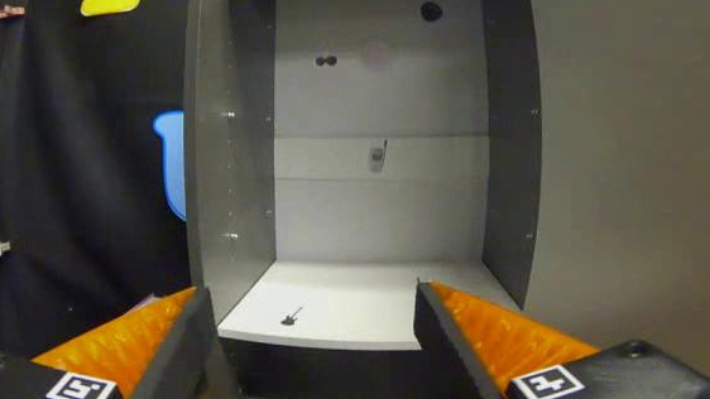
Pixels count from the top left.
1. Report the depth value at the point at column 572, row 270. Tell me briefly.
Depth: 12.2 inches.
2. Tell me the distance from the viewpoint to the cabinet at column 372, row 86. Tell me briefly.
Somewhere near 24.3 inches.
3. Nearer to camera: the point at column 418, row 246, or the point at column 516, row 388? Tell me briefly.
The closer one is the point at column 516, row 388.
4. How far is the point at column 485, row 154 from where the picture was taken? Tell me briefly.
Close to 24.7 inches.
